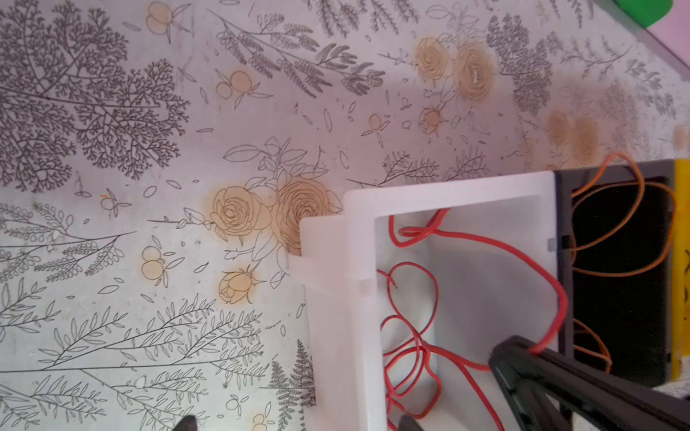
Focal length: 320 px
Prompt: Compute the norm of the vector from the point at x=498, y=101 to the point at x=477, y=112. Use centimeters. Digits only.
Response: 2.5

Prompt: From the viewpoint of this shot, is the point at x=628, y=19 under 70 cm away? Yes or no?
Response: Yes.

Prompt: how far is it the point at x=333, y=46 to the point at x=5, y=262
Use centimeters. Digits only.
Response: 20.4

